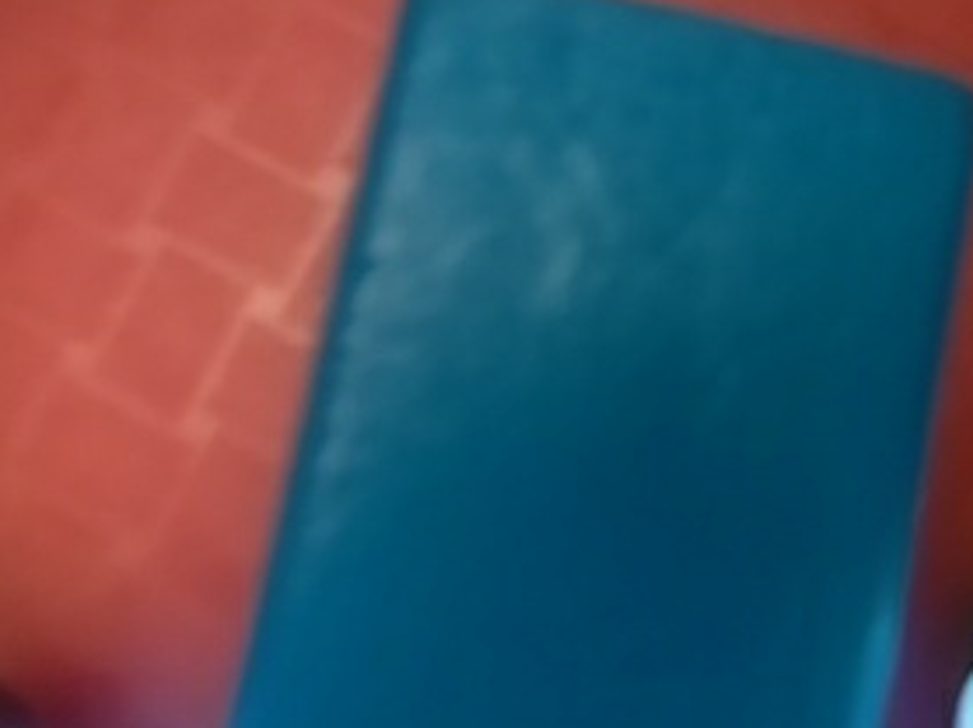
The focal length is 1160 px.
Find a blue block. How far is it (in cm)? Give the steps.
Position in the image: (614, 607)
Endpoints: (276, 557), (886, 698)
Apparent span = √((886 − 276)² + (698 − 557)²) = 626 px
Actual span ≈ 3.7 cm
Depth = focal length × actual span / apparent span = 1160 × 3.7 / 626 = 6.9 cm
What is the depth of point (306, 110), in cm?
7.4
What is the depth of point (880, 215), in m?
0.070
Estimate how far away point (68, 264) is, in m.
0.073
